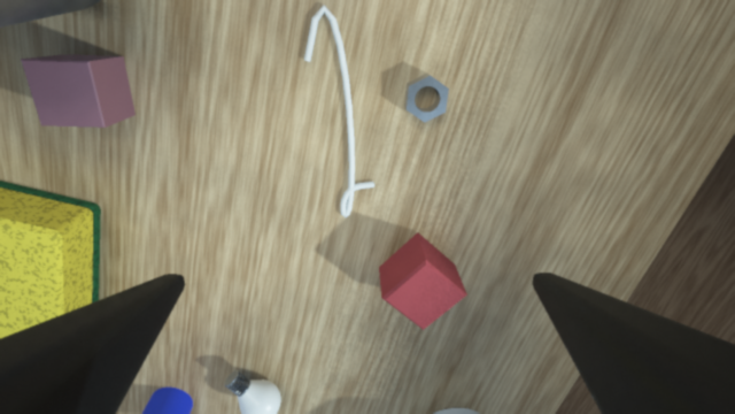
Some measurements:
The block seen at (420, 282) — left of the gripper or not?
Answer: nope
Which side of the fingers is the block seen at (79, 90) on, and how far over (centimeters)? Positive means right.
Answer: -11.9
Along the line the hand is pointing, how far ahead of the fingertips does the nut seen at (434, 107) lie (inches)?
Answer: 4.3
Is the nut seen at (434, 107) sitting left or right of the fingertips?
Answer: right
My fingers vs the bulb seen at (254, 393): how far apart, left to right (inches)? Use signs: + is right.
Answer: -2.7
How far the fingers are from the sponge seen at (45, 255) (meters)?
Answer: 0.178
